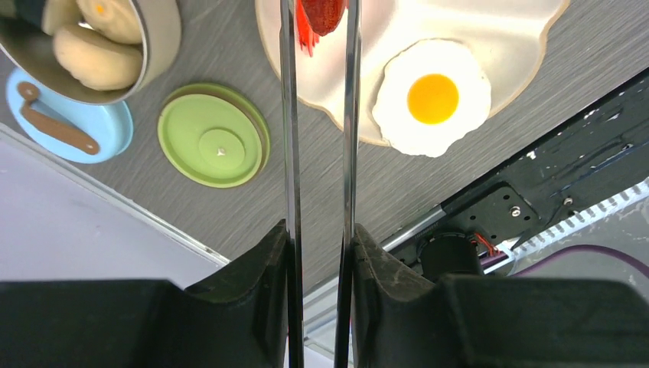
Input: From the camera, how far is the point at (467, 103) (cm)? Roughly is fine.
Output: About 26 cm
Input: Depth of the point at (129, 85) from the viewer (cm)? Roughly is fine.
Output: About 26 cm
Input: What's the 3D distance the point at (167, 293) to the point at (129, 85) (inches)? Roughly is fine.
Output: About 11 in
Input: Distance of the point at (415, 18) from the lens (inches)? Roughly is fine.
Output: About 9 in
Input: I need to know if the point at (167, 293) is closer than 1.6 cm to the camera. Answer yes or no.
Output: No
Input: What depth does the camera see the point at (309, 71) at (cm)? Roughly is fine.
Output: About 26 cm
